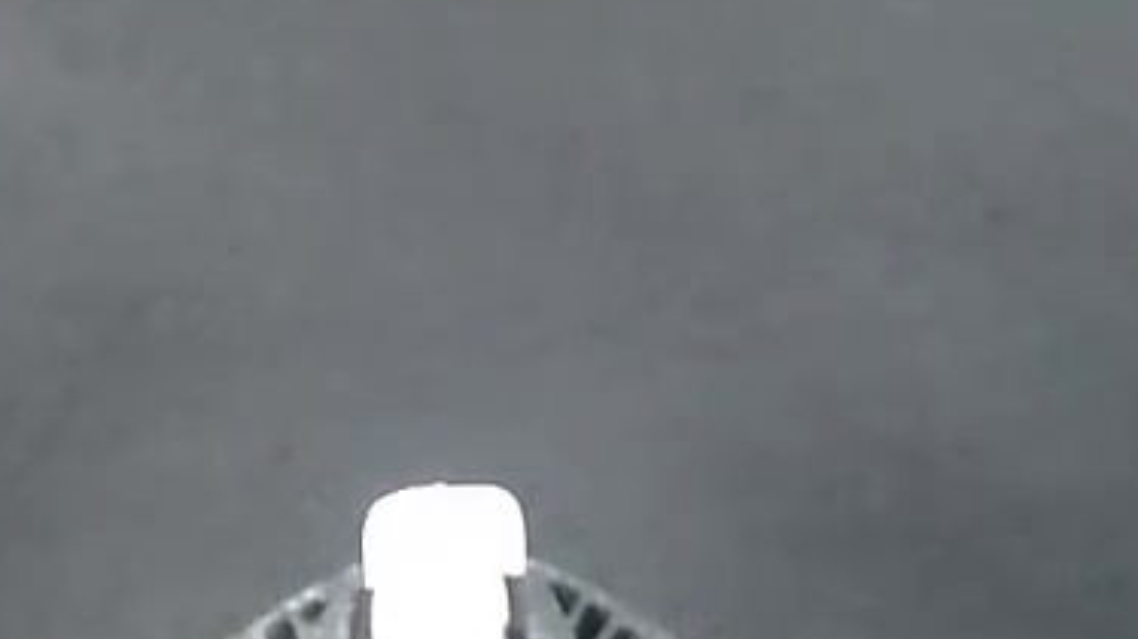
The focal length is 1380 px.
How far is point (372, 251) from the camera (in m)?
0.25
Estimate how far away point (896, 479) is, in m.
0.24
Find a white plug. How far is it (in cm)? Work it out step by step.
Location: (442, 558)
Opposite edges: (369, 628), (506, 628)
Size in the image = 506 − 369 = 137 px
Real size ≈ 1.2 cm
Depth = focal length × real size ÷ size in the image = 1380 × 1.2 ÷ 137 = 12.1 cm
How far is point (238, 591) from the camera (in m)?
0.23
